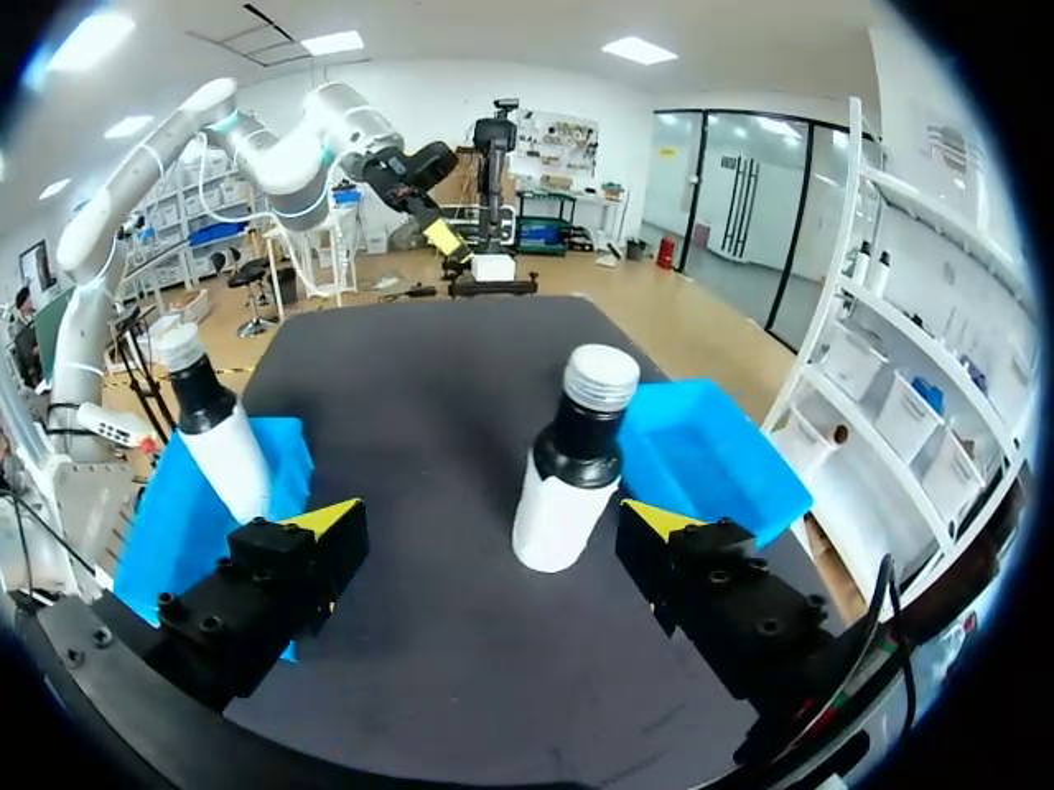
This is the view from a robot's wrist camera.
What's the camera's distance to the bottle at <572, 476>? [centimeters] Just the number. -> 20.0
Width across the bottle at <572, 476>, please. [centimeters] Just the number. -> 5.9
